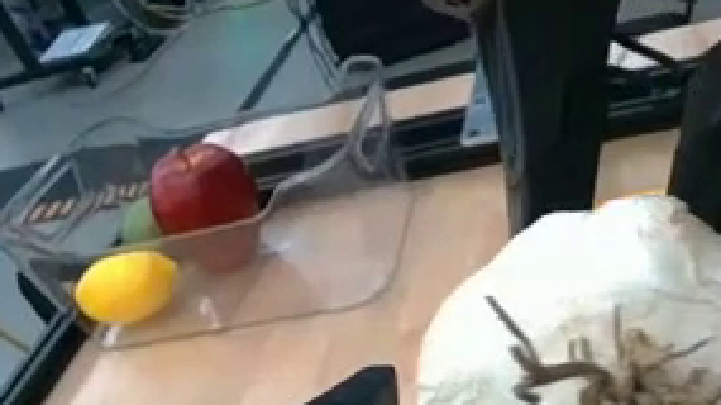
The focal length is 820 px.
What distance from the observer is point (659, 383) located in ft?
0.241

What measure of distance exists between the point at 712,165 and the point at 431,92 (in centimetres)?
64.7

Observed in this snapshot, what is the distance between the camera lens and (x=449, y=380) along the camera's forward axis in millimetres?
84

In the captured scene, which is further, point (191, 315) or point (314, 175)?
point (191, 315)

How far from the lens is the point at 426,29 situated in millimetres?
3233

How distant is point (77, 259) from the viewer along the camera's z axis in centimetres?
59.2

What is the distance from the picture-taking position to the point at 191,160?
24.49 inches

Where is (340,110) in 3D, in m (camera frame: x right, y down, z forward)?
(-0.014, -0.080, 0.744)

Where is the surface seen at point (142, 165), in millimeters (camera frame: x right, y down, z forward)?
(-168, -27, 705)

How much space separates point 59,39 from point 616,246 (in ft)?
16.350

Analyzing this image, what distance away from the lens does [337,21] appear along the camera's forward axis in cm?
323.0

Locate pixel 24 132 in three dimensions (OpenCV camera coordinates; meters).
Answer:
(-1.511, -0.306, 4.171)

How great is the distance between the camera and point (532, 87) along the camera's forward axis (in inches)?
4.60

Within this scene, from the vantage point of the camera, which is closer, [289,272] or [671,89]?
[289,272]

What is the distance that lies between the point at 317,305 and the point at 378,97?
5.71 inches

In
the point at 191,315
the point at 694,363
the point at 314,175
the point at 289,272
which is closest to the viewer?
the point at 694,363

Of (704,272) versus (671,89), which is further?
(671,89)

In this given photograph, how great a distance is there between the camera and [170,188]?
61.1 cm

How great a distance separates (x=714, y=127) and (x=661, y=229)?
5.9 cm

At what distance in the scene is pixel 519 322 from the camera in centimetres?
8.1

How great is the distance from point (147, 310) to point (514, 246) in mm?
534

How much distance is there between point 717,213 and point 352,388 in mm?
61

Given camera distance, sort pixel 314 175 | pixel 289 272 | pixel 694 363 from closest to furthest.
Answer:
pixel 694 363
pixel 314 175
pixel 289 272
